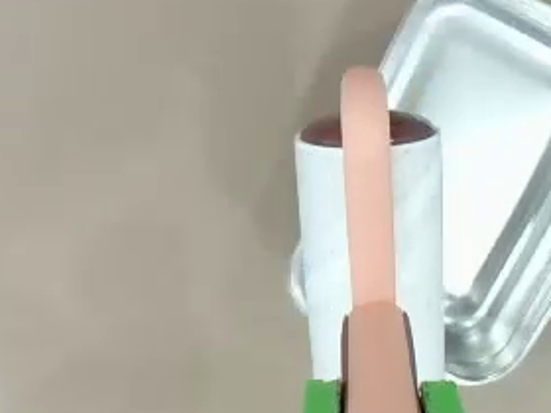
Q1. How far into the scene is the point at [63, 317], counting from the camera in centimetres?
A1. 42.0 cm

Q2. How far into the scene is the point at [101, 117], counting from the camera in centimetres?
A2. 39.0 cm

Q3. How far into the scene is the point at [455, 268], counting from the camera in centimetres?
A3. 38.9 cm

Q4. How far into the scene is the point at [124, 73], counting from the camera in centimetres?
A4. 38.3 cm

